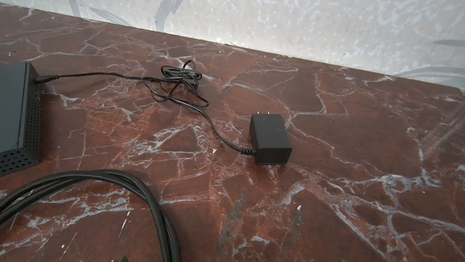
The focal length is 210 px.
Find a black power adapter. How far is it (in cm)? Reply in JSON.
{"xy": [270, 141], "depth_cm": 20.8}
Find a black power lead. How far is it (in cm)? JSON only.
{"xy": [44, 186], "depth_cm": 19.0}
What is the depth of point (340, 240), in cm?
17.8
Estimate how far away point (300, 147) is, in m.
0.241
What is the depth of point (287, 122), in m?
0.265
